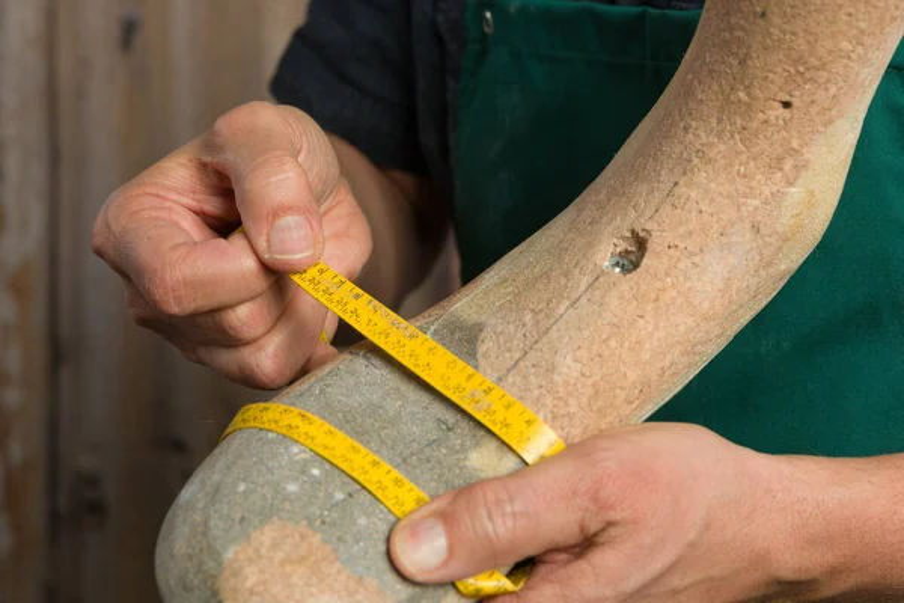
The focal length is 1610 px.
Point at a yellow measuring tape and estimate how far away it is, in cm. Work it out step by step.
Position in the image: (428, 371)
Edges: (290, 275), (528, 567)
Size in the image = sqrt((528 - 290)^2 + (567 - 275)^2) = 377 px
Real size: about 12.3 cm
Distance = focal length * real size / size in the image = 1610 * 12.3 / 377 = 52.5 cm
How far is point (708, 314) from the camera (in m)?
0.55
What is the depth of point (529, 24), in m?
0.70
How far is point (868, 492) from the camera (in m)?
0.54
